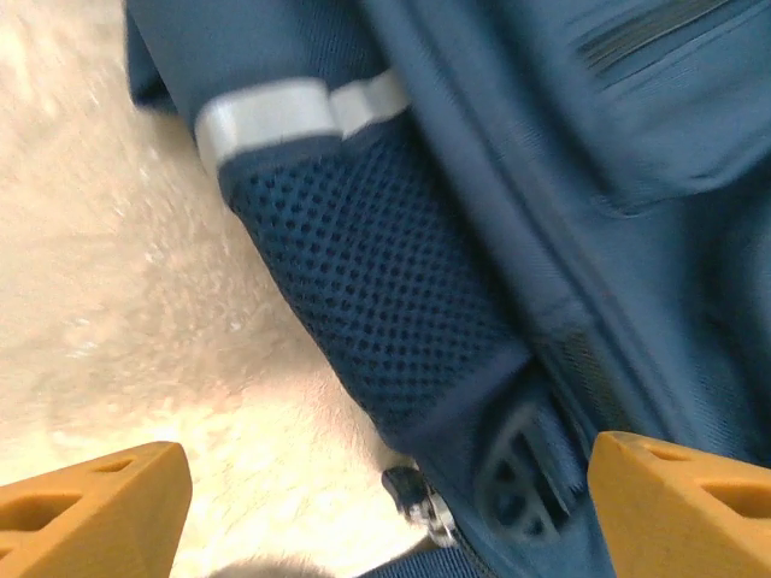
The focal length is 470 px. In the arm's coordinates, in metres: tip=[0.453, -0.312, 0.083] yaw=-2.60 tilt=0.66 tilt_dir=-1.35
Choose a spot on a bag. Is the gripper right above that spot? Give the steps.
Bag: pixel (501, 199)
Spot straight below the gripper: (343, 424)
Offset right in the picture ≈ 0.022 m
Offset up in the picture ≈ 0.052 m
Picture right, in the arm's axes = (cos(yaw), sin(yaw)) = (cos(-2.60), sin(-2.60)) = (-0.857, -0.516)
Picture up, in the arm's axes = (-sin(yaw), cos(yaw)) = (0.516, -0.857)
Move = offset right · picture right + offset up · picture up = 0.022 · (-0.857, -0.516) + 0.052 · (0.516, -0.857) = (0.008, -0.056) m
Goal = tip + move = (0.453, -0.312) + (0.008, -0.056) = (0.461, -0.368) m
Length of the move = √(0.008² + (-0.056)²) = 0.057 m
Lined up (within 0.02 m)? 0.057 ≥ 0.02, so no
